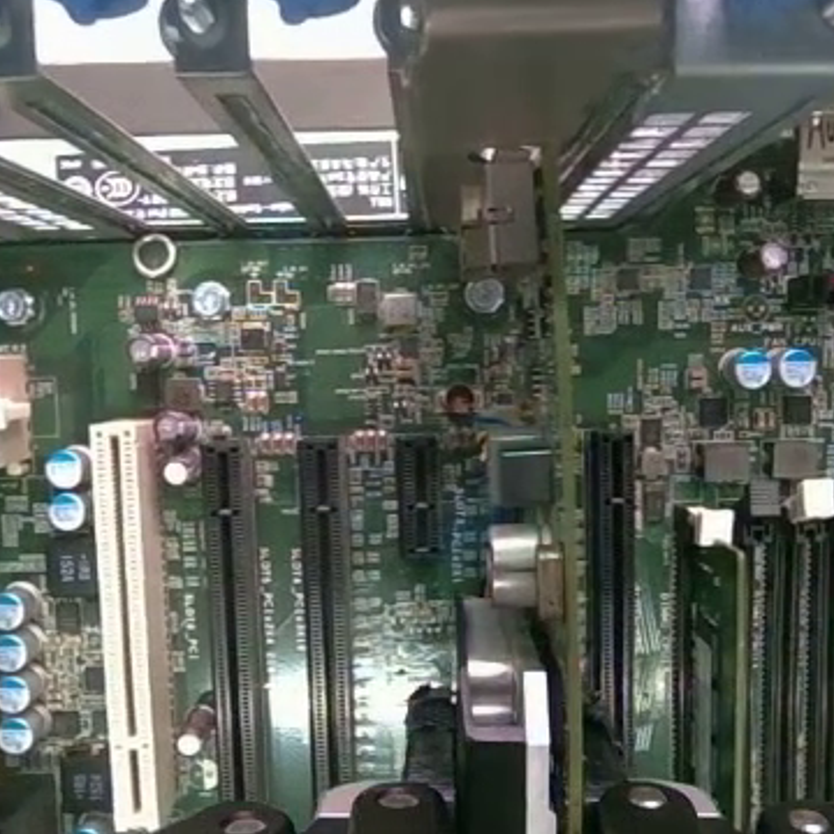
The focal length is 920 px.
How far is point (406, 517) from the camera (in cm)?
19.2
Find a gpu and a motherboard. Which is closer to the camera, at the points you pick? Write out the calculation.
Gpu: pixel (515, 640), depth ≈ 12.8 cm
Motherboard: pixel (295, 339), depth ≈ 19.5 cm
Depths: 12.8 < 19.5
Closer: gpu
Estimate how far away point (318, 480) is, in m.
0.193
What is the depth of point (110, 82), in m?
0.093
